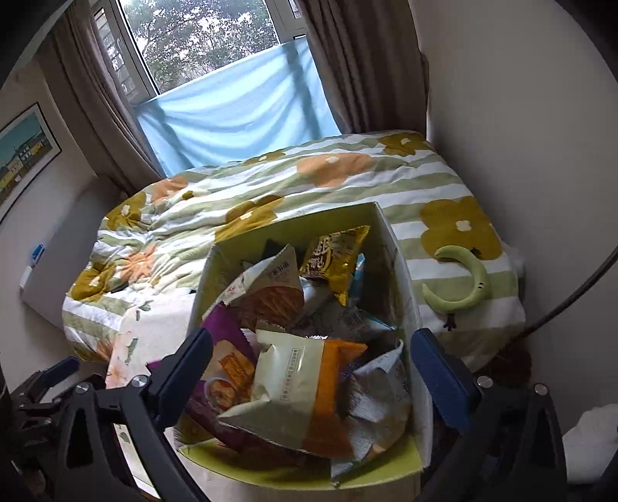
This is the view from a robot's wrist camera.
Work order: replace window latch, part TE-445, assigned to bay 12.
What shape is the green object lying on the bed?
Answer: It is a curved crescent shape.
What distance separates the purple bag at (x=222, y=328) from the green crescent toy at (x=480, y=277)? Give it in cm. Format: JSON
Answer: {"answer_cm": 56.3}
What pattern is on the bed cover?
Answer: It has stripes with large flowers over them.
how about the purple bag at (x=222, y=328), is it farther than 30 cm from the camera
Format: JSON
Answer: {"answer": false}
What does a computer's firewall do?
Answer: Filters network traffic
Which one is closer to the lens, the green crescent toy at (x=480, y=277) or pixel (x=382, y=192), in this image? Format: JSON
Answer: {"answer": "green crescent toy at (x=480, y=277)"}
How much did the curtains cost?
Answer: Can't tell from the photo.
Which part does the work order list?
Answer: TE-445
